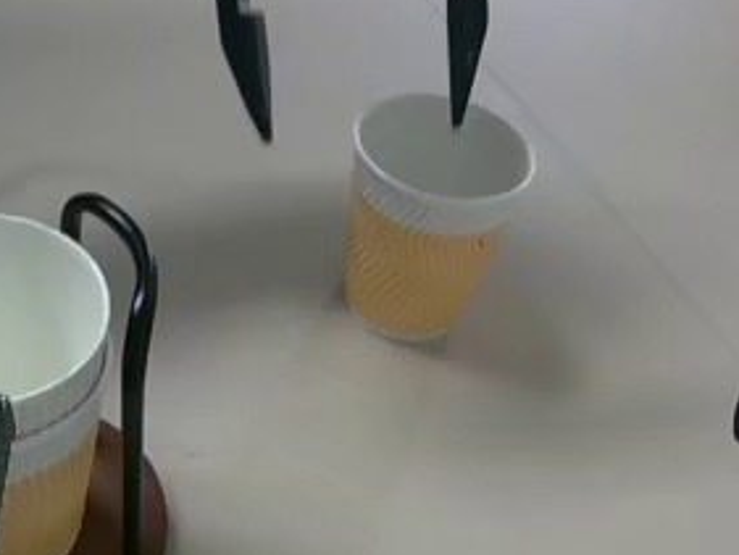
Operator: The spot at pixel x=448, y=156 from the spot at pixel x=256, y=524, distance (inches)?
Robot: The distance is about 6.8 in.
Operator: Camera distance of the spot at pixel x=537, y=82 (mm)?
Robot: I'd say 630 mm.
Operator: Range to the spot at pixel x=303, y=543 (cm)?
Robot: I'd say 36.4 cm.
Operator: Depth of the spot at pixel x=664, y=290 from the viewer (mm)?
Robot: The depth is 509 mm.
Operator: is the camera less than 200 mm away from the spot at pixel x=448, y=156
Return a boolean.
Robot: False
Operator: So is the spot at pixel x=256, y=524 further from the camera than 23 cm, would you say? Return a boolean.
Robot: True
